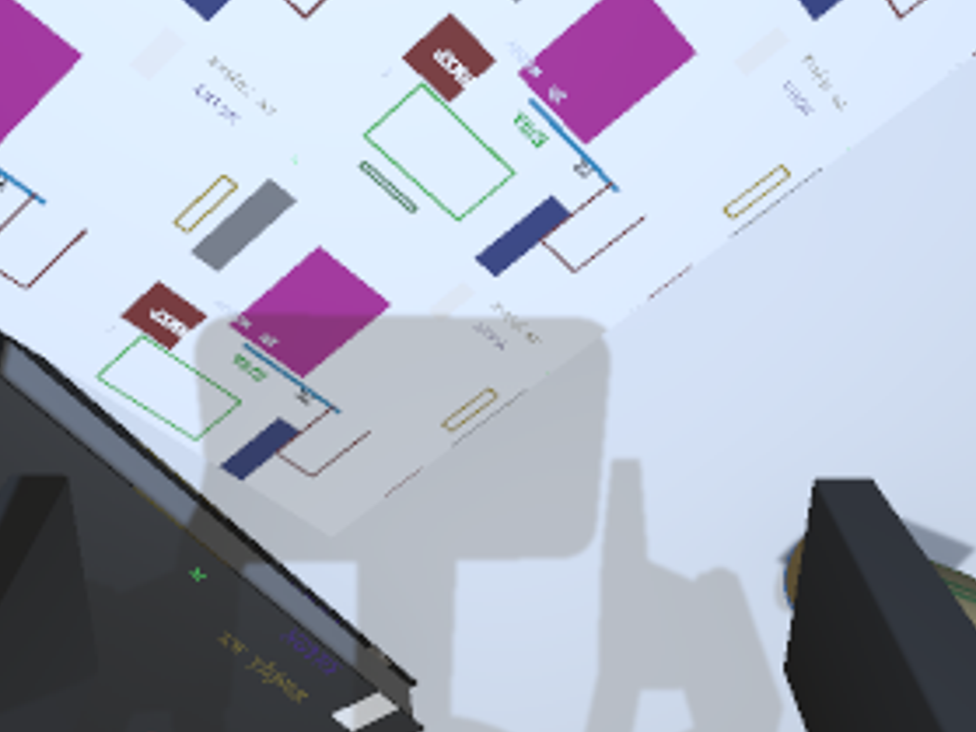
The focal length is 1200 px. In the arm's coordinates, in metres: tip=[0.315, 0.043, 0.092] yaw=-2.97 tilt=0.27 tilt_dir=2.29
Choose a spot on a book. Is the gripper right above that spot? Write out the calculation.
Book: at (411, 15)
Going straight down, the gripper lands at: (346, 51)
Offset right in the picture ≈ 0.011 m
Offset up in the picture ≈ 0.005 m
Picture right, in the arm's axes = (cos(yaw), sin(yaw)) = (cos(-2.97), sin(-2.97)) = (-0.985, -0.171)
Picture up, in the arm's axes = (-sin(yaw), cos(yaw)) = (0.171, -0.985)
Move = offset right × picture right + offset up × picture up = 0.011 × (-0.985, -0.171) + 0.005 × (0.171, -0.985) = (-0.010, -0.007) m
Target = tip + move = (0.315, 0.043) + (-0.010, -0.007) = (0.305, 0.036) m
Distance to move = √((-0.010)² + (-0.007)²) = 0.012 m
Lined up (within 0.02 m)? 0.012 < 0.02, so yes
